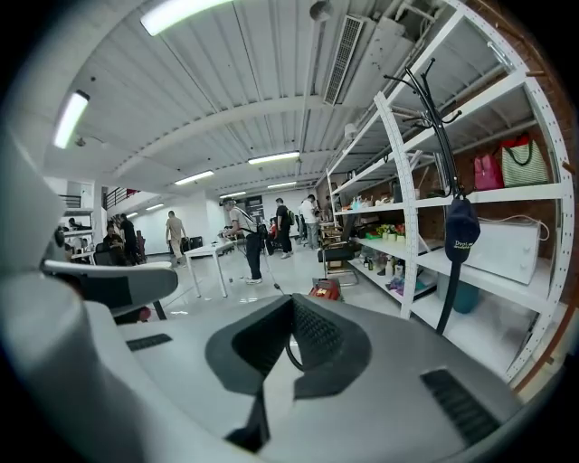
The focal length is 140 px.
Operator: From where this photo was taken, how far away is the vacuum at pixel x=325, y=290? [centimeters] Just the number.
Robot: 101.5
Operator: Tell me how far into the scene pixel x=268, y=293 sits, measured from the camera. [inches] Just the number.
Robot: 74.5
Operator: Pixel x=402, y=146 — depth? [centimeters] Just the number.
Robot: 78.5
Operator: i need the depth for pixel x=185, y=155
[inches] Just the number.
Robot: 102.3
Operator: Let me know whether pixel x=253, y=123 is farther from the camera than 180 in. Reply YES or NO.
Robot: NO.
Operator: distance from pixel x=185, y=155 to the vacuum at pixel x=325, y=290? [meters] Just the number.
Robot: 3.955
